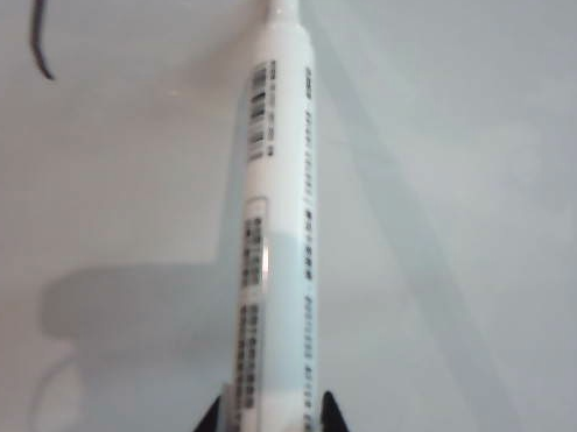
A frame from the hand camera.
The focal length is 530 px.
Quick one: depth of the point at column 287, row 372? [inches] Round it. Roughly 4 inches.
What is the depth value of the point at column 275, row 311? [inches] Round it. The point at column 275, row 311 sits about 4 inches away.
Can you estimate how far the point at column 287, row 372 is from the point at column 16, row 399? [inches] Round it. It comes to 9 inches.
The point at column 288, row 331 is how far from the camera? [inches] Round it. Estimated at 4 inches.
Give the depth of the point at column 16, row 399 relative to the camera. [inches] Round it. It's about 11 inches away.
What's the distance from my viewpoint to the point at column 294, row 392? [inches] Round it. Around 4 inches.
